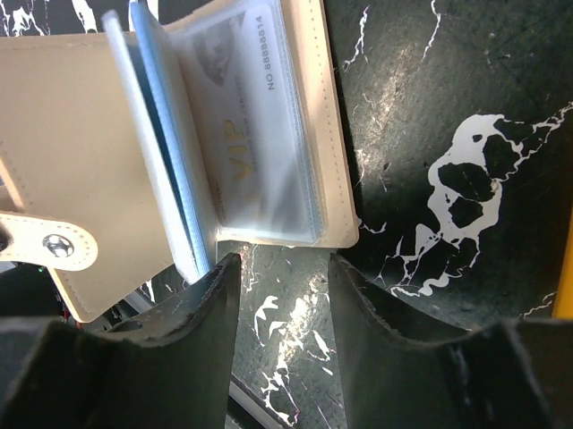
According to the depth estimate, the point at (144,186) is 15 cm from the camera.
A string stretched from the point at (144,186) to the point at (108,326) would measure 21 cm.
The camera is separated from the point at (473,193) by 11 cm.
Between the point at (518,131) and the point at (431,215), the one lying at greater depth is the point at (431,215).
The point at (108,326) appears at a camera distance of 31 cm.
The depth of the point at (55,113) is 12 cm.
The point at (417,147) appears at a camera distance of 12 cm.
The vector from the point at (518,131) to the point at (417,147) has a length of 3 cm.
